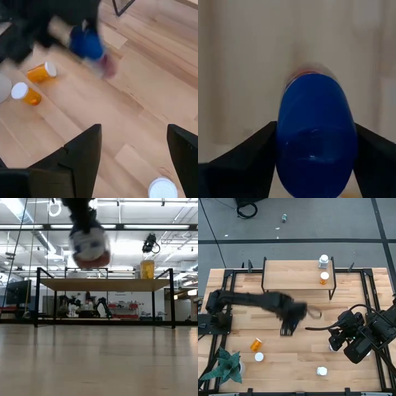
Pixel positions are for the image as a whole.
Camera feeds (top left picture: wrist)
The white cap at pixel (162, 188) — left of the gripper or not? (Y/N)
N
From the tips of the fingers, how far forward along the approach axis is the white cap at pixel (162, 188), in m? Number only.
0.116
